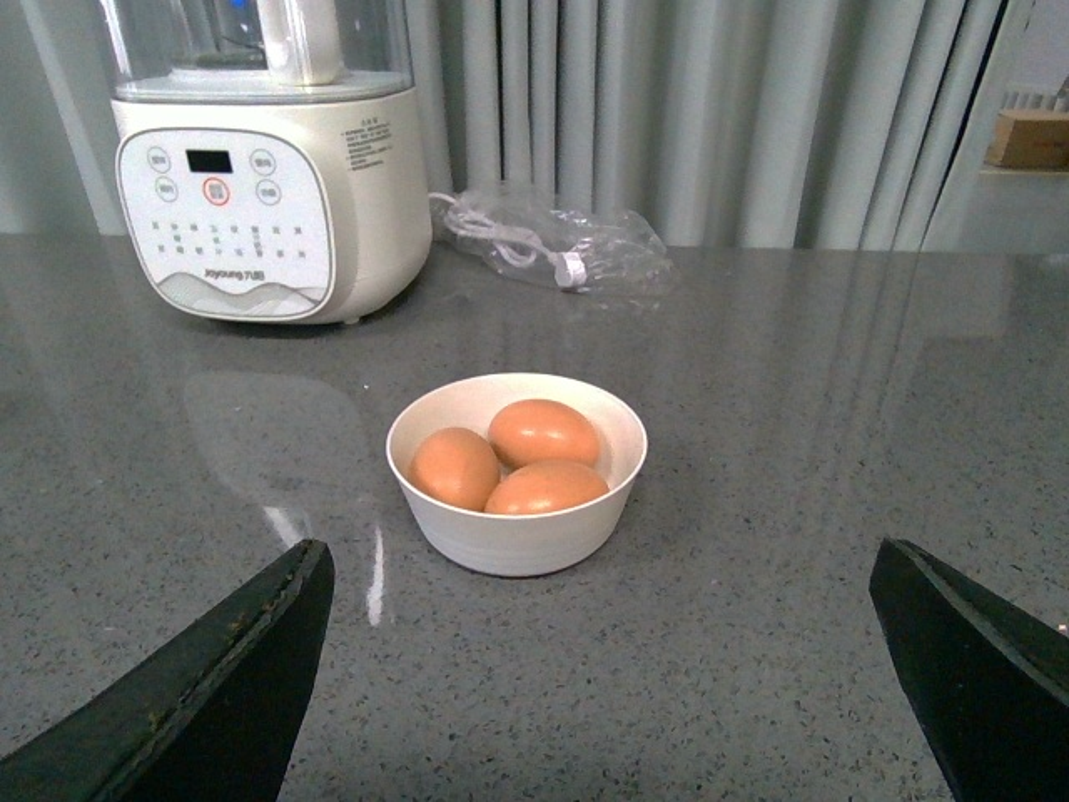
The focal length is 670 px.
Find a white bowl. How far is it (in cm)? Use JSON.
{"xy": [491, 543], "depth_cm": 27.3}
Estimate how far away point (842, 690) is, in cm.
24.3
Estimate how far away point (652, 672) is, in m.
0.251
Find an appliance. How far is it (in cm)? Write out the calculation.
Location: (269, 162)
Edge pixels: (118, 171), (419, 143)
Apparent size = sqrt((419 - 118)^2 + (171 - 143)^2) = 302 px
Physical size ≈ 21.0 cm
Distance = focal length * physical size / apparent size = 670 * 21.0 / 302 = 46.6 cm
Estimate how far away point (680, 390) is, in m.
0.444
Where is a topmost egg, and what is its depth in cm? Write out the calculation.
Location: (537, 430)
Edge pixels: (488, 435), (597, 432)
Apparent size = sqrt((597 - 488)^2 + (435 - 432)^2) = 109 px
Physical size ≈ 5.5 cm
Distance = focal length * physical size / apparent size = 670 * 5.5 / 109 = 33.8 cm
